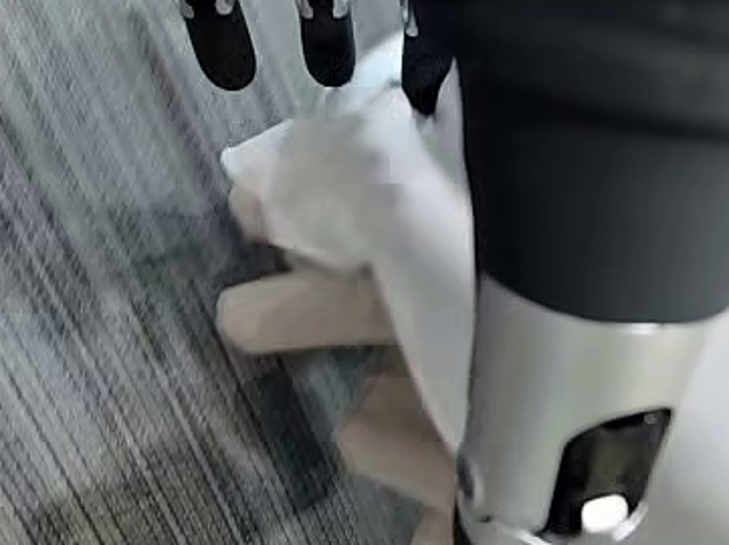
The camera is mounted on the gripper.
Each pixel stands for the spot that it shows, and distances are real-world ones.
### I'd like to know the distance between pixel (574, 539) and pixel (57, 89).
That's roughly 22.8 in.

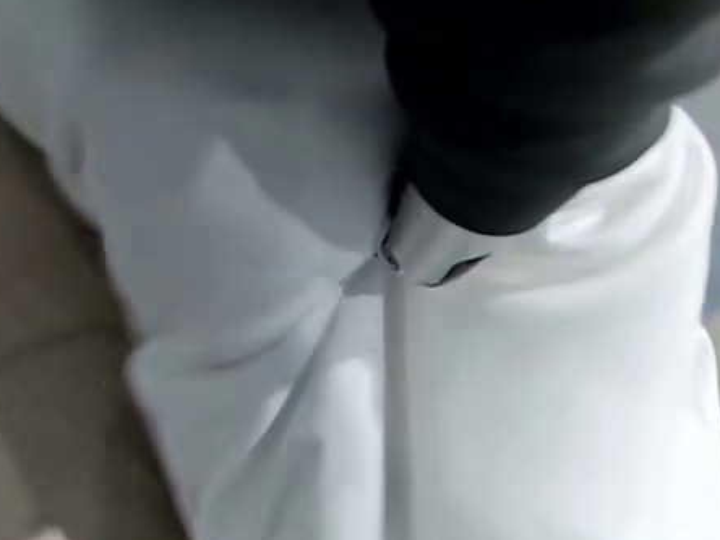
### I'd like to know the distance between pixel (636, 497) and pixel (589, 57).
That's roughly 4.4 in.

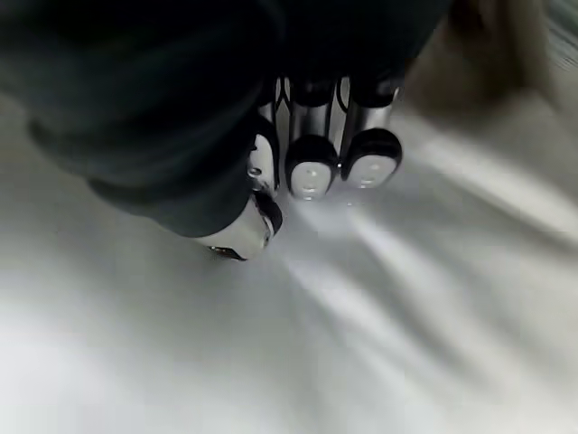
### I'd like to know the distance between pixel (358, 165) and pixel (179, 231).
That's roughly 2.7 in.

